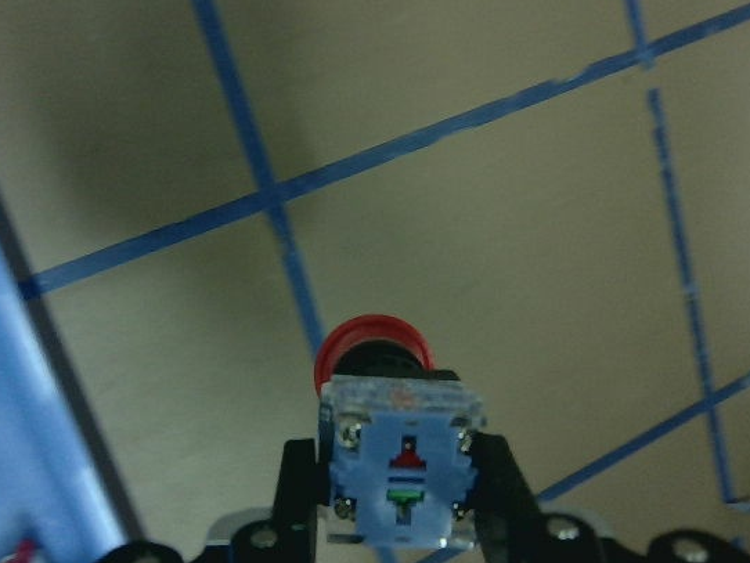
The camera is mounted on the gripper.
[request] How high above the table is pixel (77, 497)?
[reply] about 2 centimetres
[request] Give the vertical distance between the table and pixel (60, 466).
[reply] about 2 centimetres
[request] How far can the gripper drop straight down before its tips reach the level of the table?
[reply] about 18 centimetres
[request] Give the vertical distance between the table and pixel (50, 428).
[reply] about 2 centimetres
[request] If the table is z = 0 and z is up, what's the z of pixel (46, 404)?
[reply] about 2 centimetres
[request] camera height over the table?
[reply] about 33 centimetres
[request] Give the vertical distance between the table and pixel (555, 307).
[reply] about 0 centimetres
